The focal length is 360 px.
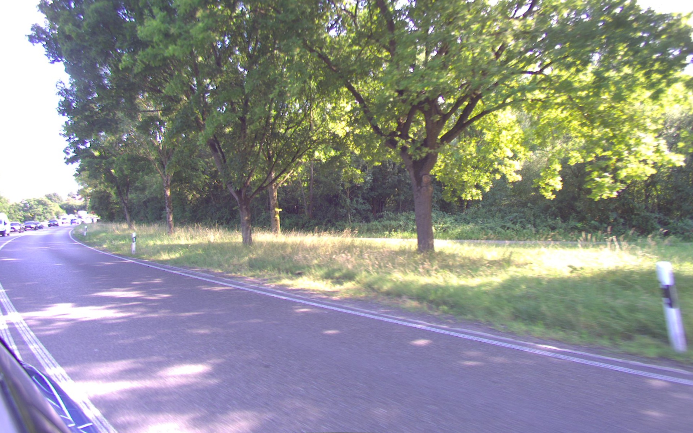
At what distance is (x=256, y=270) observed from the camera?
10603mm

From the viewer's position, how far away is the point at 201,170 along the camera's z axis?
113 feet

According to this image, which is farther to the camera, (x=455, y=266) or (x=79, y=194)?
(x=79, y=194)

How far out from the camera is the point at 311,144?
17.5 meters

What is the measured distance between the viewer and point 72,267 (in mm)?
12052

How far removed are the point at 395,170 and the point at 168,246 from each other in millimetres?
18217

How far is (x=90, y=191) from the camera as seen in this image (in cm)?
6527

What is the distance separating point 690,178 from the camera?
2110 centimetres

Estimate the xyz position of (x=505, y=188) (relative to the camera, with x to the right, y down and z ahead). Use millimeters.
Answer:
(14091, -2205, 30776)

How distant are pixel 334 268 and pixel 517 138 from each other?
37.7ft

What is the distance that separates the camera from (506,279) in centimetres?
815

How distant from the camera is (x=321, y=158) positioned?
25302mm

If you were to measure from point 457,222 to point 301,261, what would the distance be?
2038cm

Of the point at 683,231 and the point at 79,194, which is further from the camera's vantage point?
the point at 79,194

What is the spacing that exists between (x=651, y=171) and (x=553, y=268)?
456cm

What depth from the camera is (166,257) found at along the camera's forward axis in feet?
47.7

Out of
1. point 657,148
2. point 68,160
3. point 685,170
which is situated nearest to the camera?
point 657,148

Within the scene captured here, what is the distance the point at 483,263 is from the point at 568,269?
2282mm

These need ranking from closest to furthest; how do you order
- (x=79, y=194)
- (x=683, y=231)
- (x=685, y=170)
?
(x=683, y=231), (x=685, y=170), (x=79, y=194)

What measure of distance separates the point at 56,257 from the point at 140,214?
4834 cm

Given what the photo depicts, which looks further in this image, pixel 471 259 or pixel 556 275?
pixel 471 259

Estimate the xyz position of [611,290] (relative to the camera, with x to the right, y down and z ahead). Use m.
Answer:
(4.91, 1.33, 6.53)

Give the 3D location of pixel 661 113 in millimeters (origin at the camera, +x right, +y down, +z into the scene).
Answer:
(10792, -3336, 12120)
